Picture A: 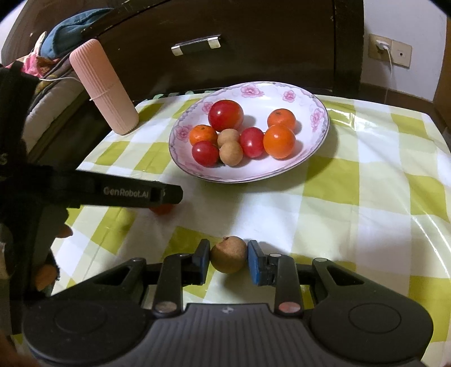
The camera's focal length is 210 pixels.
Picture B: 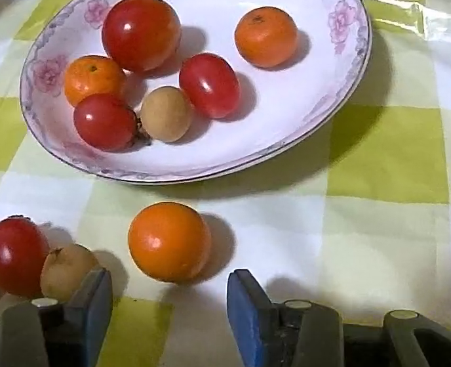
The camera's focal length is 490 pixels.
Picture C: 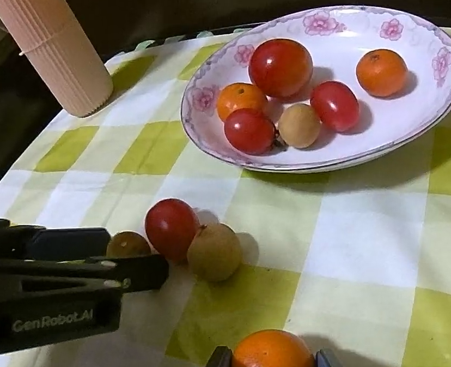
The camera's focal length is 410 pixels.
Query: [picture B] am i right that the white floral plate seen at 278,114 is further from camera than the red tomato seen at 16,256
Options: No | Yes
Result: Yes
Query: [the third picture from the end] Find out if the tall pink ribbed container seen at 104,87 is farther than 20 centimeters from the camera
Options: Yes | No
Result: Yes
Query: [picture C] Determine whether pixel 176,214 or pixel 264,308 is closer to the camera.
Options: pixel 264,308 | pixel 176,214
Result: pixel 264,308
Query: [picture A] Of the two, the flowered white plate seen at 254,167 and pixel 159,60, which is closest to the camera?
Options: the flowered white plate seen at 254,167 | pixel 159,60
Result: the flowered white plate seen at 254,167
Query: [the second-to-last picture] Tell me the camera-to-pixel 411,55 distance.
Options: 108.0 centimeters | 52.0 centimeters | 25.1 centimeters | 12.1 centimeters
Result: 25.1 centimeters
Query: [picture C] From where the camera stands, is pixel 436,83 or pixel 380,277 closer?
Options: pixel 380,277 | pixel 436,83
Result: pixel 380,277
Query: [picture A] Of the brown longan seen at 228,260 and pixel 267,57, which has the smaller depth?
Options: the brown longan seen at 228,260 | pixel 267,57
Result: the brown longan seen at 228,260
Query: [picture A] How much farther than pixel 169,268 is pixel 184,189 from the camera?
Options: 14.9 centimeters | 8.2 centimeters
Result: 14.9 centimeters
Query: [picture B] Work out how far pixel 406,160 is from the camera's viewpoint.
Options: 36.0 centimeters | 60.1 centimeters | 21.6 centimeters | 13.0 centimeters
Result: 21.6 centimeters
